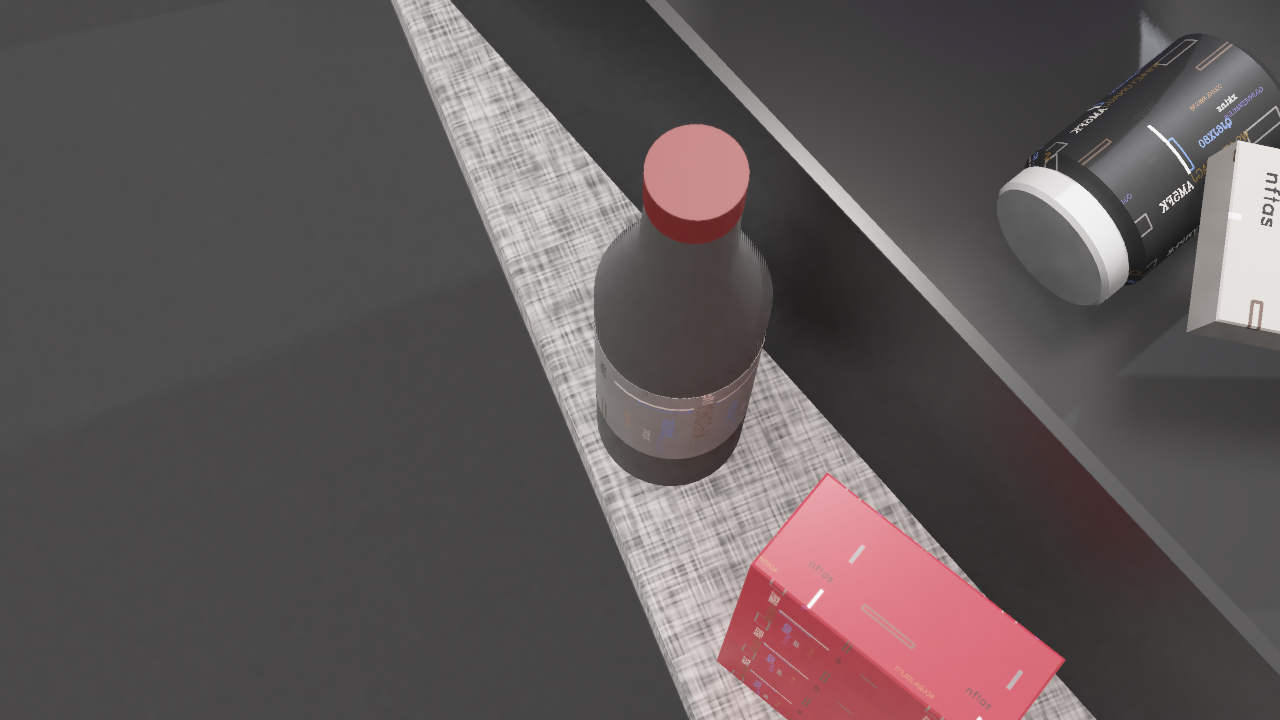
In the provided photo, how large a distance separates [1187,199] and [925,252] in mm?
109

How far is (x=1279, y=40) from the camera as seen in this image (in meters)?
0.766

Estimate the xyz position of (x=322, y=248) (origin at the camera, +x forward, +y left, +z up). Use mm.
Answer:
(1528, 281, 99)

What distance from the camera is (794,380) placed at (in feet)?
2.331

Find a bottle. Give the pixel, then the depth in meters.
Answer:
(681,314), 0.543 meters

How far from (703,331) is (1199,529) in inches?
10.24

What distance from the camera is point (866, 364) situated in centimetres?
62.7

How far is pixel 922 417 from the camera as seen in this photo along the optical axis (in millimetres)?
615

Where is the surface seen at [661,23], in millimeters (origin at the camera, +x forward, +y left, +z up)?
(579, -7, 113)

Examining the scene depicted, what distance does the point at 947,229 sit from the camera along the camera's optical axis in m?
0.734

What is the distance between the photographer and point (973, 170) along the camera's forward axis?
2.438 ft

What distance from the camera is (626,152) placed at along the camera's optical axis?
0.700 meters

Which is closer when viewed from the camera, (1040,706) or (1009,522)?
(1009,522)

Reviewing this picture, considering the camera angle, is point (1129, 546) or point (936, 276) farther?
point (936, 276)

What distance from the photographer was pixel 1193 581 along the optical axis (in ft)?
1.690

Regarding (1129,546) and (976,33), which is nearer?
(1129,546)

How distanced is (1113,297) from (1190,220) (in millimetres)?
54

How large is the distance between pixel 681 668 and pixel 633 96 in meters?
0.221
